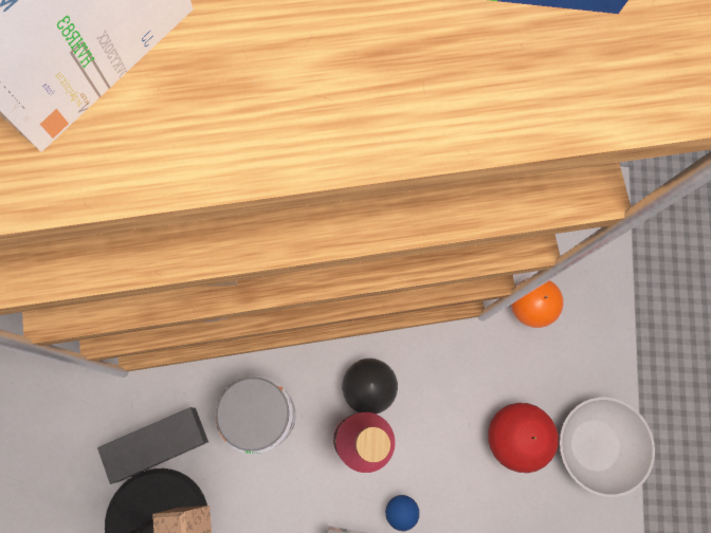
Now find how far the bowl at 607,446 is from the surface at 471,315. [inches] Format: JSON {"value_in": 9}
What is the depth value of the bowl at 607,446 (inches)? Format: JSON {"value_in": 33}
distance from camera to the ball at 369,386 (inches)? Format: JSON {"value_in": 30}
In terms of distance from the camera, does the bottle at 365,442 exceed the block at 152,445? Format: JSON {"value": false}
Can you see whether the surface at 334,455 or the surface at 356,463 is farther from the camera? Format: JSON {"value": "surface at 334,455"}
